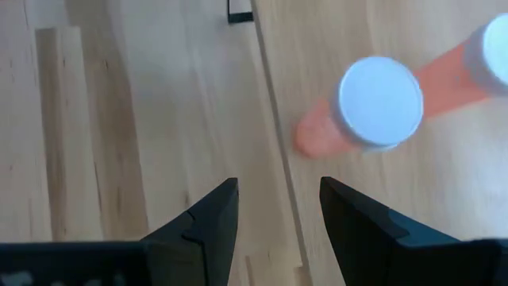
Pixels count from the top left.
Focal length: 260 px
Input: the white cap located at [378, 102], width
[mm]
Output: About 25 millimetres
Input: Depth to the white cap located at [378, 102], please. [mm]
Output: About 71 millimetres
